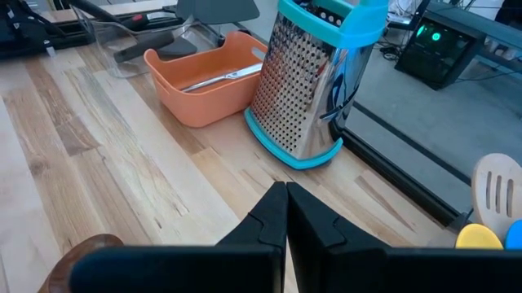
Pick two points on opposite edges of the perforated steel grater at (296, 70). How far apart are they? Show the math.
True size ≈ 12.8 cm
Edge pixels: (264, 60), (356, 89)
Size in the image = √((356 - 264)² + (89 - 60)²) = 96 px
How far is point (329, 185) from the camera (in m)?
0.393
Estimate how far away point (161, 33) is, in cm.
49.8
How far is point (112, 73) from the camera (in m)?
0.495
